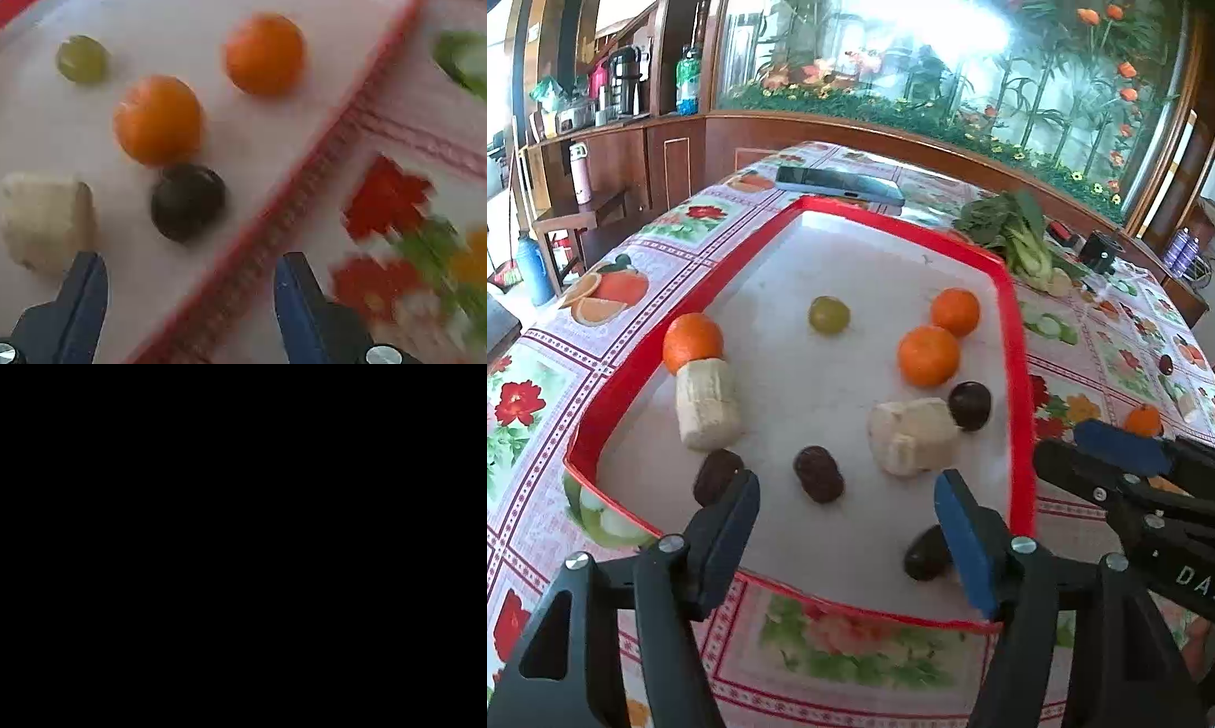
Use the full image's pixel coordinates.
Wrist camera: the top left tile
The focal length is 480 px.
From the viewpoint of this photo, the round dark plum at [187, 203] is 16 cm away.
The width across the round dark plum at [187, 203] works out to 3 cm.
